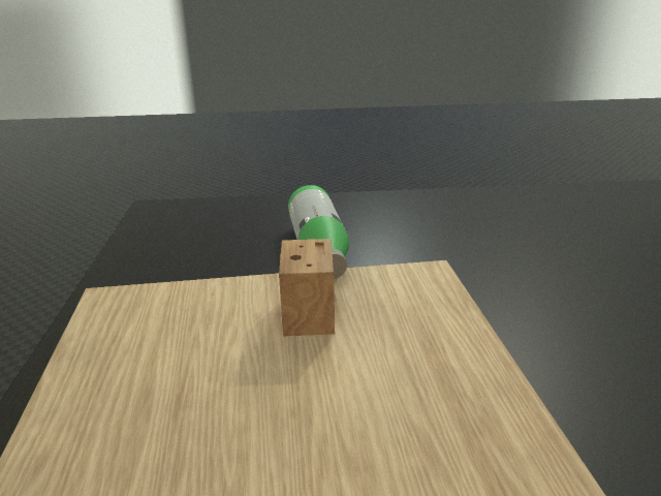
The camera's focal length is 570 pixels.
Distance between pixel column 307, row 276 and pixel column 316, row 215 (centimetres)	15.8 cm
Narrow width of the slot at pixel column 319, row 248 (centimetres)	0.9 cm
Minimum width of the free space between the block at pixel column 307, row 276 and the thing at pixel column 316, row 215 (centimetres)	1.0 cm
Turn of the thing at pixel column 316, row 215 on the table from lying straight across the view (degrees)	80°
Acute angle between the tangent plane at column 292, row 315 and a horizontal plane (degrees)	90°
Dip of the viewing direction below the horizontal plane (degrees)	26°
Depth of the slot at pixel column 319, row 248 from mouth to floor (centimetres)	0.3 cm
